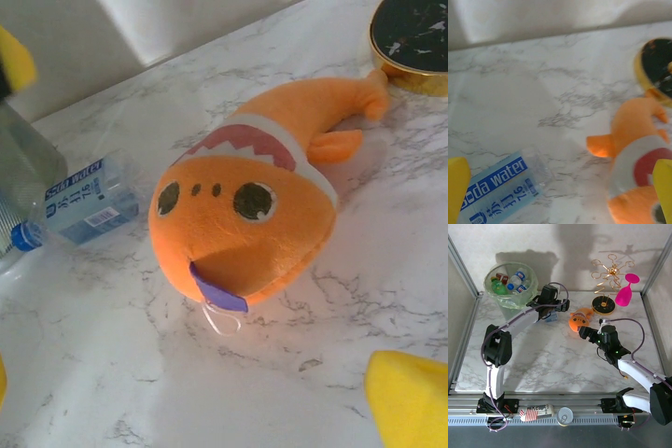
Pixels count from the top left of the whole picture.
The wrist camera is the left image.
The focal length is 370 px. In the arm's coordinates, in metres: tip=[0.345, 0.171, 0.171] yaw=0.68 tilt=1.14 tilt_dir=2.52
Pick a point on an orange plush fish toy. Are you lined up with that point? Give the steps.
Orange plush fish toy: at (244, 219)
Where the gripper would land if it went straight down: (328, 438)
Offset right in the image ≈ -0.003 m
Offset up in the image ≈ 0.094 m
Image right, in the arm's axes = (cos(yaw), sin(yaw)) = (cos(0.68), sin(0.68)) = (0.778, 0.629)
Image up, in the arm's axes = (-sin(yaw), cos(yaw)) = (-0.629, 0.778)
Move = offset right × image right + offset up × image up = -0.003 × (0.778, 0.629) + 0.094 × (-0.629, 0.778) = (-0.061, 0.071) m
Goal = tip + move = (0.345, 0.171) + (-0.061, 0.071) = (0.284, 0.242) m
Length of the move = √((-0.061)² + 0.071²) = 0.094 m
Lined up (within 0.02 m)? 0.094 ≥ 0.02, so no
